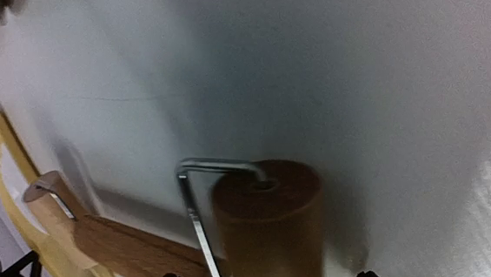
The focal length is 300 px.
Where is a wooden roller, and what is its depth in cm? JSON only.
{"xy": [269, 222], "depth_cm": 7.3}
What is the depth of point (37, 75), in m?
0.149
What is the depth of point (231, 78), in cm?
8.8
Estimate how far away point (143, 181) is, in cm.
13.3
